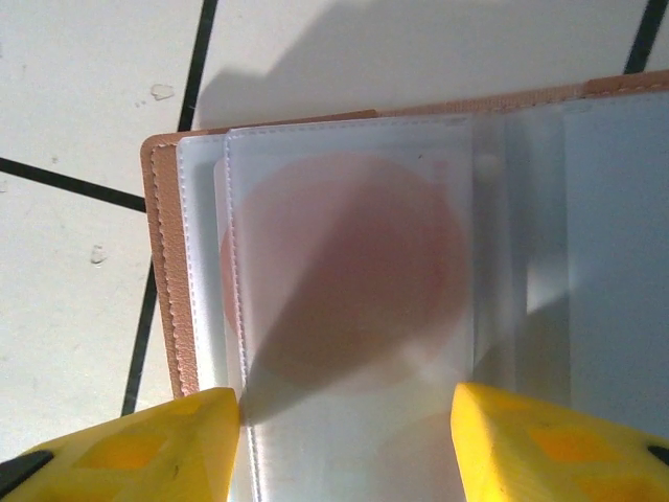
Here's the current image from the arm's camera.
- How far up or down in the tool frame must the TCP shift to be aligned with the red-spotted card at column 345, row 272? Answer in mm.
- The up/down move of the end effector in its own frame that lines it up with the red-spotted card at column 345, row 272 is 30 mm up.
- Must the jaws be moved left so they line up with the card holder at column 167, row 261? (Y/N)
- Y
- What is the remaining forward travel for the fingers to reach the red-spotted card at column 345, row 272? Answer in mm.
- Moving straight along its axis, the tool tip reaches the level of the red-spotted card at column 345, row 272 after 8 mm.
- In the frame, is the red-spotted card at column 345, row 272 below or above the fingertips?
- The red-spotted card at column 345, row 272 appears above the fingertips in the frame.
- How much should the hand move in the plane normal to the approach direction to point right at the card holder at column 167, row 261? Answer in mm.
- To center the card holder at column 167, row 261 on the tool axis, the gripper moves 46 mm left and 22 mm up.
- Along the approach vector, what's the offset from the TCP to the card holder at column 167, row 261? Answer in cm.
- Along the gripper's pointing direction, the card holder at column 167, row 261 lies ahead of the fingertips by 2.9 cm.
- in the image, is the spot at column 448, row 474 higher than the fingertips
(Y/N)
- N.
